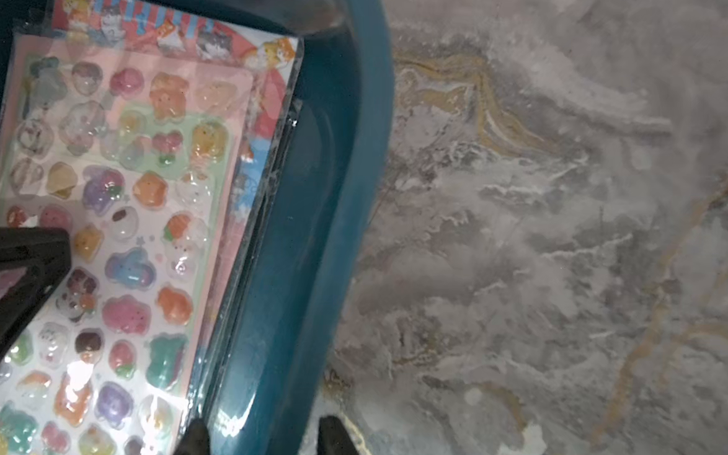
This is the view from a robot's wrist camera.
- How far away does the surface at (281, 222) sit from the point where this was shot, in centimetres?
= 13.5
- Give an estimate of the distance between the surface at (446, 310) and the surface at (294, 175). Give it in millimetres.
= 62
